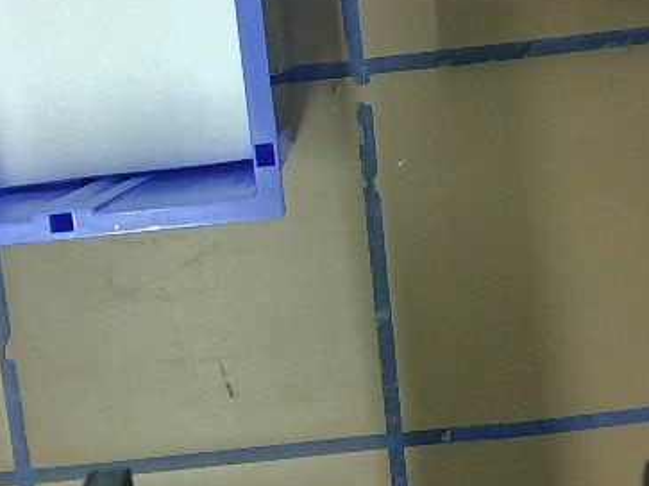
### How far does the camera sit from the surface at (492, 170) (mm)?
About 508 mm

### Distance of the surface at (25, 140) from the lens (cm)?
About 47.4 cm

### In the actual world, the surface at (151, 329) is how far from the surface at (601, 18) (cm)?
About 33.8 cm

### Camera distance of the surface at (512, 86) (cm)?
About 49.8 cm

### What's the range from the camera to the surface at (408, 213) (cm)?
About 51.4 cm

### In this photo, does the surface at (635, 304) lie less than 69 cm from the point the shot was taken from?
Yes

